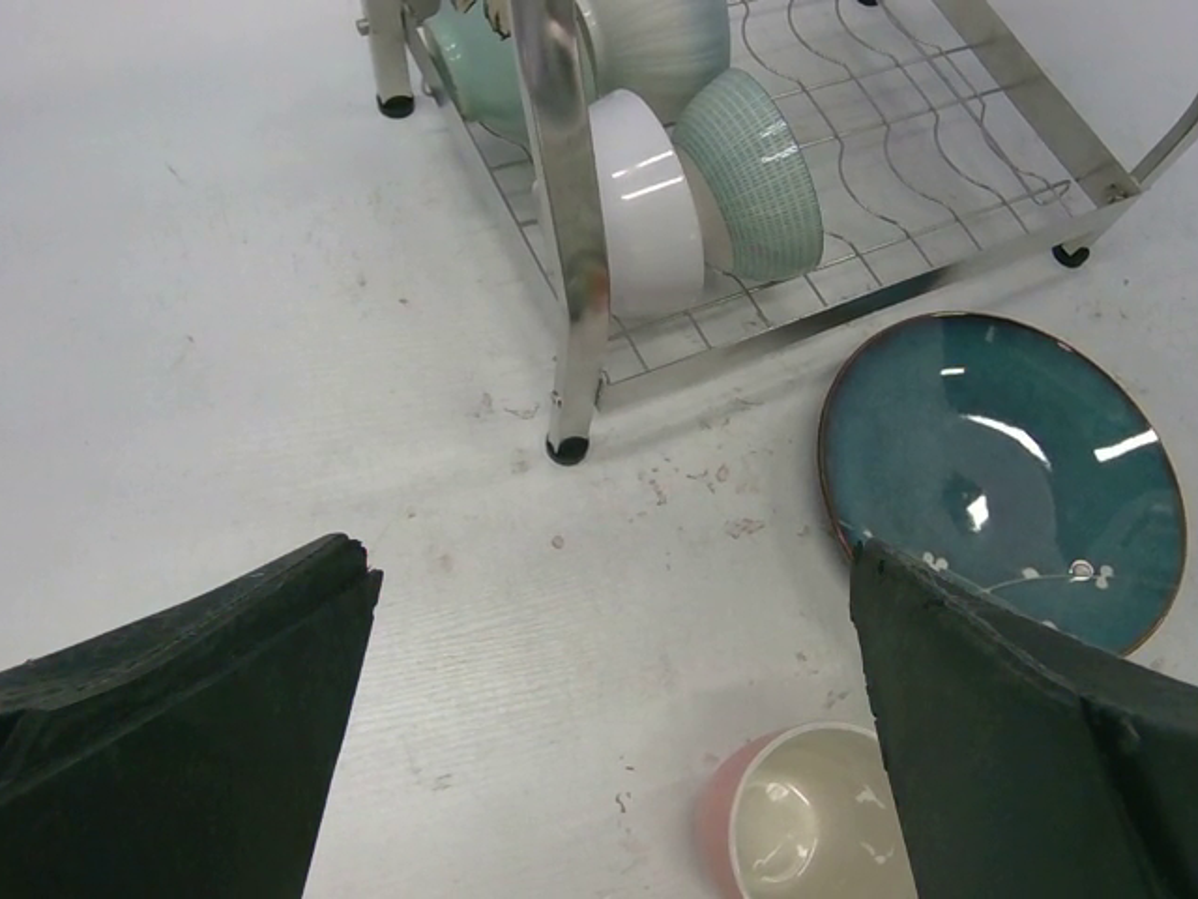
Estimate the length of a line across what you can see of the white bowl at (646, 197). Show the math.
True size ≈ 9.9 cm
Opposite edges: (635, 94), (661, 315)
Size in pixels = √((661 − 635)² + (315 − 94)²) = 223 px
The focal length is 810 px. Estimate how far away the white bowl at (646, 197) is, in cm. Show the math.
Depth = focal length × true size ÷ size in pixels = 810 × 9.9 ÷ 223 = 36.0 cm
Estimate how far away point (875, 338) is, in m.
0.468
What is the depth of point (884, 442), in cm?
46.1
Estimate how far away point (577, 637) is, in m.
0.406
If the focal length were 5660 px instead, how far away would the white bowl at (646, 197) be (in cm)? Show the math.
Depth = focal length × true size ÷ size in pixels = 5660 × 9.9 ÷ 223 = 251.3 cm
